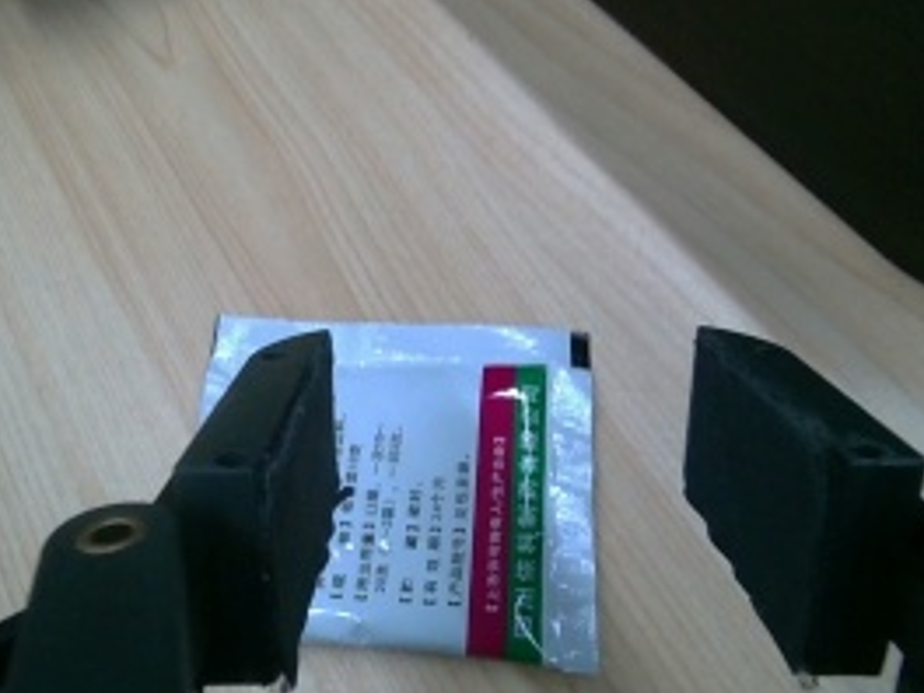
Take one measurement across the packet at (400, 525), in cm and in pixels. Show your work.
Actual span ≈ 6.5 cm
Edges: (396, 646), (408, 328)
Apparent span = sqrt((408 - 396)^2 + (646 - 328)^2) = 318 px
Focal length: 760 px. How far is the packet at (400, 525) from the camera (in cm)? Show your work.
Distance = focal length * actual span / apparent span = 760 * 6.5 / 318 = 15.5 cm
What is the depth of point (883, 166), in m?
0.15
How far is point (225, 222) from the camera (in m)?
0.19
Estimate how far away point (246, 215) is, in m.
0.19
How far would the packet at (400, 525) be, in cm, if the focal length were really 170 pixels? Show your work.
Distance = focal length * actual span / apparent span = 170 * 6.5 / 318 = 3.5 cm
